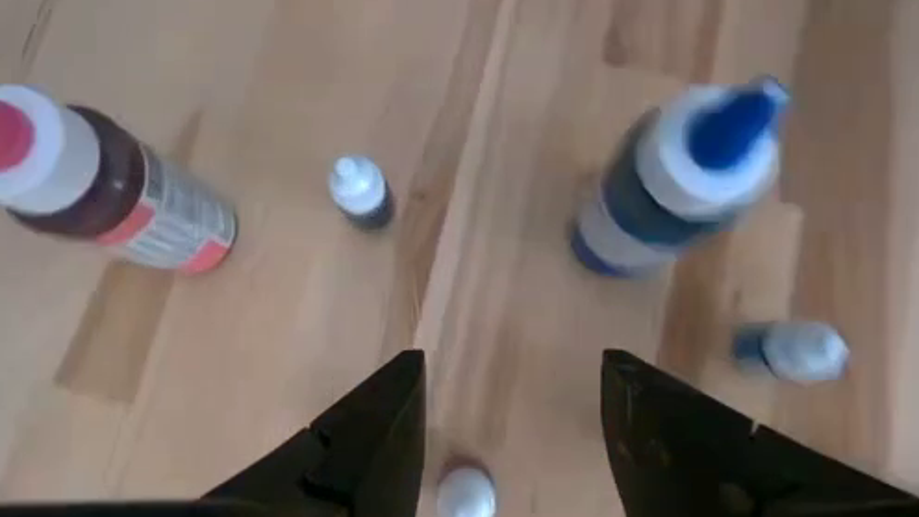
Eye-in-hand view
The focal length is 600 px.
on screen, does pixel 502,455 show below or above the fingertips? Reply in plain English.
Pixel 502,455 appears below the fingertips in the picture.
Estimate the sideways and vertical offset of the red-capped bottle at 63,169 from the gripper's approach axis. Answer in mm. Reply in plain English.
The alignment correction needed for the red-capped bottle at 63,169 in the gripper frame is 102 millimetres left and 29 millimetres up.
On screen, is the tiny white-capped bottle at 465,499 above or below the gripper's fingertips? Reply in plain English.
The tiny white-capped bottle at 465,499 appears below the gripper's fingertips in the picture.
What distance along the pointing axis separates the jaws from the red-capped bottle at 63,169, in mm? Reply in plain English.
The along-axis distance from the fingertips to the red-capped bottle at 63,169 works out to 40 millimetres.
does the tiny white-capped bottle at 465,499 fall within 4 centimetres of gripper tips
no
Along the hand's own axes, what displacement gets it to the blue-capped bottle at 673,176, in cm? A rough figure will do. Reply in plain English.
The TCP reaches the blue-capped bottle at 673,176 after a tool-frame translation of 4 centimetres right, 3 centimetres up and 4 centimetres forward.
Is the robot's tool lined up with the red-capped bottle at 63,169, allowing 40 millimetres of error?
no
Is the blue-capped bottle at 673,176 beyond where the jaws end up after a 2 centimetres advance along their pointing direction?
yes
